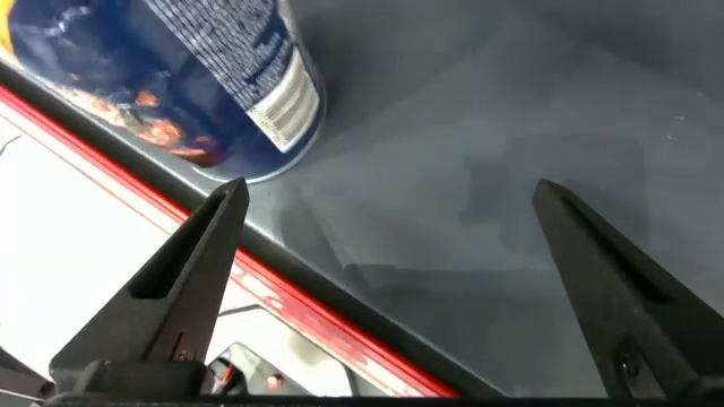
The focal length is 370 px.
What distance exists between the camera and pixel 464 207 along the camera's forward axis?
0.444 feet

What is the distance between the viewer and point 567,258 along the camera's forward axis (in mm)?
103

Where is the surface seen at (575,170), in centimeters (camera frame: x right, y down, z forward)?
(8.0, -1.3, 13.5)

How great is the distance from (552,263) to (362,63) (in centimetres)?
10.4

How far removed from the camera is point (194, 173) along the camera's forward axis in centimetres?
15.2

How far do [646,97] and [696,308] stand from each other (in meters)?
0.10

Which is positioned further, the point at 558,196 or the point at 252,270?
the point at 252,270

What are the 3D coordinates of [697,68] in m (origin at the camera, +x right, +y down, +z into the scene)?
(0.129, -0.052, 0.139)

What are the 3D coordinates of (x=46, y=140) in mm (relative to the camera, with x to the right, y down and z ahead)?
(-139, -29, 164)

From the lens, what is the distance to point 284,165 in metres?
0.14

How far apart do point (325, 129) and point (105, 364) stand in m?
0.10

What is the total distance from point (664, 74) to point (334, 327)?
0.16 m

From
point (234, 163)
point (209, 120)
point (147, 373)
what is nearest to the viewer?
point (147, 373)

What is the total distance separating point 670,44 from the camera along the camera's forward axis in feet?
0.47

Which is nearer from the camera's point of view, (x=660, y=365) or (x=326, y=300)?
(x=660, y=365)

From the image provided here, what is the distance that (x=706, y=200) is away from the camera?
130mm

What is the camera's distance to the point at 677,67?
0.14 meters

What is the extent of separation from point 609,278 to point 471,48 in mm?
102

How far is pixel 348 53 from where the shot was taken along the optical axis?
0.15 m

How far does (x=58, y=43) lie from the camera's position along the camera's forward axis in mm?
68

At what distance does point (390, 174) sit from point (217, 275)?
2.80 inches

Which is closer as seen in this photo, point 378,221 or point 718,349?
point 718,349

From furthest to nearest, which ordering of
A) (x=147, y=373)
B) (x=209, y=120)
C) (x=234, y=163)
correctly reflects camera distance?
1. (x=234, y=163)
2. (x=209, y=120)
3. (x=147, y=373)
